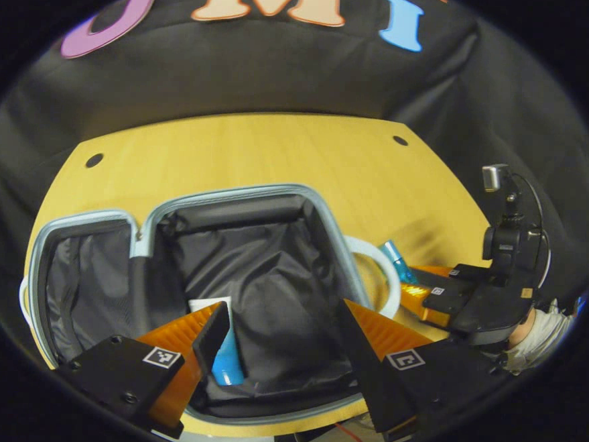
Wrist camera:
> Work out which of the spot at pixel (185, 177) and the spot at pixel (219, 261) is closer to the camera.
The spot at pixel (219, 261)
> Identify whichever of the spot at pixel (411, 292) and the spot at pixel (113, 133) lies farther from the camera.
The spot at pixel (113, 133)
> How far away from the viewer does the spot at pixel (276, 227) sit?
0.306 m
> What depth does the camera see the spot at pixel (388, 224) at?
0.365 m
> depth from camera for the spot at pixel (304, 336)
0.224 m
